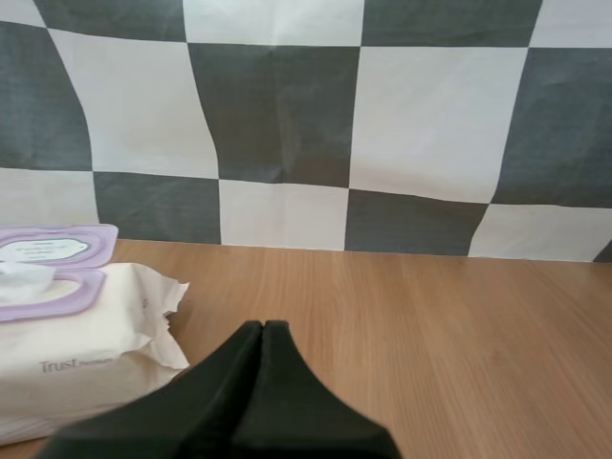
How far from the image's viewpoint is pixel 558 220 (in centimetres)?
41.9

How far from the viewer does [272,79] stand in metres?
0.35

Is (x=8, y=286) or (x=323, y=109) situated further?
(x=323, y=109)

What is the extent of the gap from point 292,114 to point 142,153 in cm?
18.7

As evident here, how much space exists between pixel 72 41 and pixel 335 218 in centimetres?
32.7

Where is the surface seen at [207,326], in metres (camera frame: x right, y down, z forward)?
(-0.091, 0.084, 0.334)

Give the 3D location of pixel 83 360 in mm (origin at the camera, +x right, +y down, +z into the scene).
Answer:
(-136, 77, 221)

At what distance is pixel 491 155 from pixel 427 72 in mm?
112

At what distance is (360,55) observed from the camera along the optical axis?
334mm

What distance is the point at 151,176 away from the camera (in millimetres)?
441

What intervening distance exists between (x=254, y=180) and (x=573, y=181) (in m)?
0.35

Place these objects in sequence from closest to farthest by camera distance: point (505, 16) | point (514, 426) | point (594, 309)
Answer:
point (514, 426) < point (505, 16) < point (594, 309)

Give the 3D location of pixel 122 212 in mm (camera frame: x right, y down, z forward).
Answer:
(-232, -26, 462)

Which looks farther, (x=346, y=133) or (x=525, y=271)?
(x=525, y=271)

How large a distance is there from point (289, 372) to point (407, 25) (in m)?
0.33

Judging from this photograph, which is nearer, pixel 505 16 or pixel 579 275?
pixel 505 16

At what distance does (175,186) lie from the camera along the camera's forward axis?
445 mm

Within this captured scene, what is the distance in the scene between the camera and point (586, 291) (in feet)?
1.32

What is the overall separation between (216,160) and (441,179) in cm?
25.1

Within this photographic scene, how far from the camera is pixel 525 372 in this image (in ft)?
0.99

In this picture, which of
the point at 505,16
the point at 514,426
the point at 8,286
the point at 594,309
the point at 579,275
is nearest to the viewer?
the point at 8,286

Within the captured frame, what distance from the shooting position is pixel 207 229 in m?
0.47

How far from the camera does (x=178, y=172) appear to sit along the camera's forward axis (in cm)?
43.7
